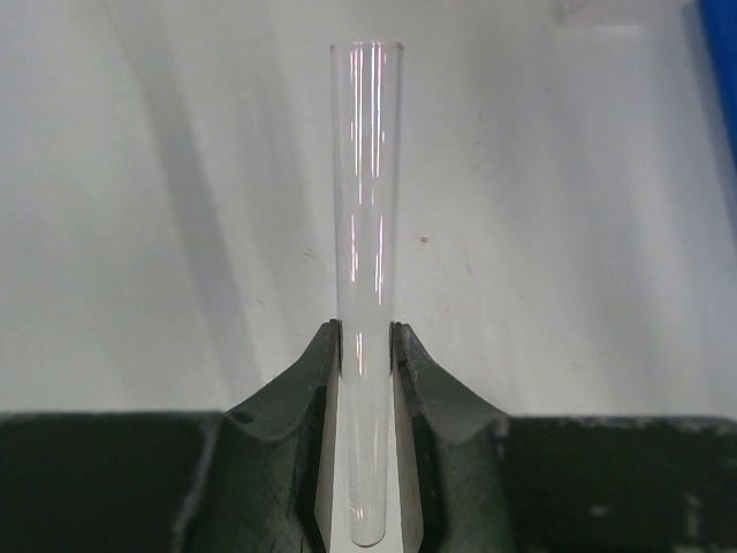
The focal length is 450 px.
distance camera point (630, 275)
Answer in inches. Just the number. 12.8
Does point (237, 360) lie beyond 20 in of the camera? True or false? false
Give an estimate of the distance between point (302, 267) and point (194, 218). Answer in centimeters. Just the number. 6.2
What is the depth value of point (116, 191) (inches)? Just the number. 8.7
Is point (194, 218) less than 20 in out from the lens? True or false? true
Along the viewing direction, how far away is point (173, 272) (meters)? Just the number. 0.231
